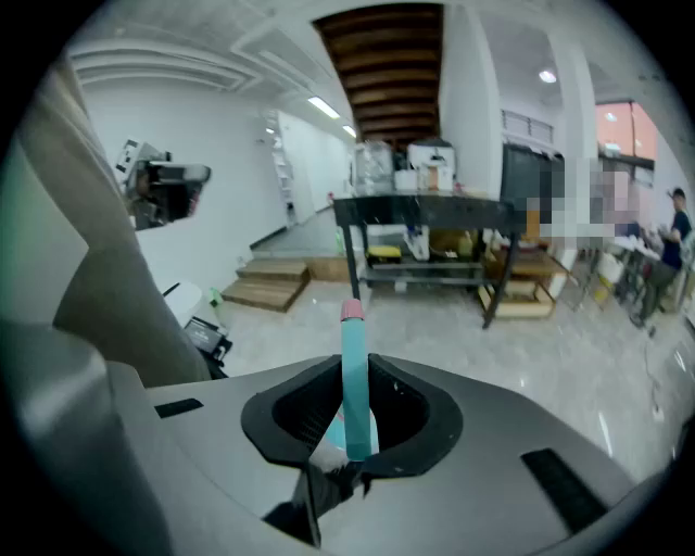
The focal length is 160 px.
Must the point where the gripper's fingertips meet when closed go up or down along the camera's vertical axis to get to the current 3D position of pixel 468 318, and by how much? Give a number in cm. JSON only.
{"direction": "down", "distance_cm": 26.6}

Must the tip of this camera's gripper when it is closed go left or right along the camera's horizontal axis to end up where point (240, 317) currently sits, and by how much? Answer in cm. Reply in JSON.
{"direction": "left", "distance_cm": 108.2}

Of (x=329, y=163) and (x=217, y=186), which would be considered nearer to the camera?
(x=217, y=186)

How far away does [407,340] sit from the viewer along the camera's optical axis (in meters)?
1.032

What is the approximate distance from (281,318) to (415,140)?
10.874 ft

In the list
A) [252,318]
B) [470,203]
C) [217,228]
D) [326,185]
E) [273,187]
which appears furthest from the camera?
[326,185]

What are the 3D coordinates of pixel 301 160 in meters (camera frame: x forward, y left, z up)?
(2.643, 0.996, 2.211)

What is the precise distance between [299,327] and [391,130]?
3164 millimetres

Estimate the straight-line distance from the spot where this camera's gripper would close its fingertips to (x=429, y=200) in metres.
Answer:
0.769

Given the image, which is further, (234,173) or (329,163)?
(329,163)

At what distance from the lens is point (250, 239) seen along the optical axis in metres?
2.001

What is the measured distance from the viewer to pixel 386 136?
7.377 ft

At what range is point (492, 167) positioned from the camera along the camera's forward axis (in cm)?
94.0

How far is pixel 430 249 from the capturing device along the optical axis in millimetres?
1293

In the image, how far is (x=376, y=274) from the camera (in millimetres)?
1125

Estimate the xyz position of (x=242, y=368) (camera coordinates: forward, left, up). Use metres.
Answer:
(0.943, 0.786, -0.647)

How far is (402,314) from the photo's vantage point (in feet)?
4.024

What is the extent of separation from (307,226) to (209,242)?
151.7 cm

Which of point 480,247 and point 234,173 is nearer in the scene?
point 480,247

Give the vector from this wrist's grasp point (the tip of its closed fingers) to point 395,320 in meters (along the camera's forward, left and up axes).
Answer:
(1.079, -0.318, -0.273)

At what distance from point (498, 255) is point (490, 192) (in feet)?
1.875

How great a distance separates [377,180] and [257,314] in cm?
201.8

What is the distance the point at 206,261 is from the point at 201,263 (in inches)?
2.72

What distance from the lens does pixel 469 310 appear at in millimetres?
1164

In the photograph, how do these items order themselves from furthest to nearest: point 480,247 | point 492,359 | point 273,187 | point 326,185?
point 326,185
point 273,187
point 480,247
point 492,359

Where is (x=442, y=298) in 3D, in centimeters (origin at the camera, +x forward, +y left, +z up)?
(131.8, -76.3, -18.1)

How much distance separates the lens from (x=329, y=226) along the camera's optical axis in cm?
249.3
